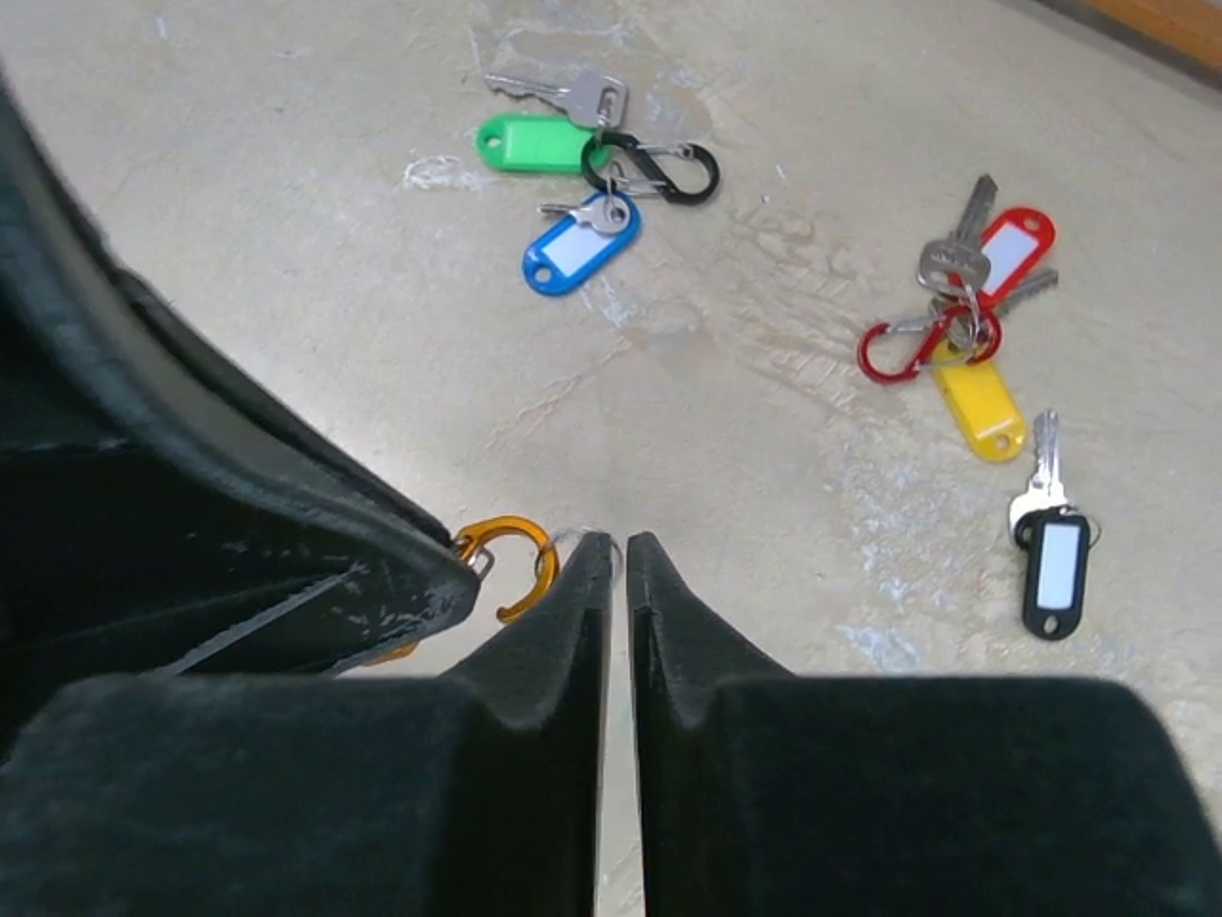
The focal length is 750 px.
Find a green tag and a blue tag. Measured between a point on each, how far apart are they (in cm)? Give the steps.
Green tag: pixel (510, 142), depth ≈ 27.3 cm
Blue tag: pixel (562, 258), depth ≈ 27.0 cm
Offset across the image ≈ 4.8 cm
Depth offset = 27.3 - 27.0 = 0.3 cm
Straight-line distance = √(offset across the image² + depth offset²) = √(4.8² + 0.3²) = 4.8 cm
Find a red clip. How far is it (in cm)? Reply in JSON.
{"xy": [990, 325], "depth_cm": 26.9}
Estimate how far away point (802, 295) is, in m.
0.277
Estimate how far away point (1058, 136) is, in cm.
29.2
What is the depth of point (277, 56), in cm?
27.5
